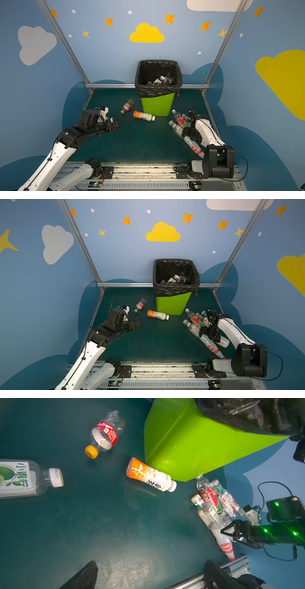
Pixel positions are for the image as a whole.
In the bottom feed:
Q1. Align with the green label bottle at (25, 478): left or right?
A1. left

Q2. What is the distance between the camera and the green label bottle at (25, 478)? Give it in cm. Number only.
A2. 21.2

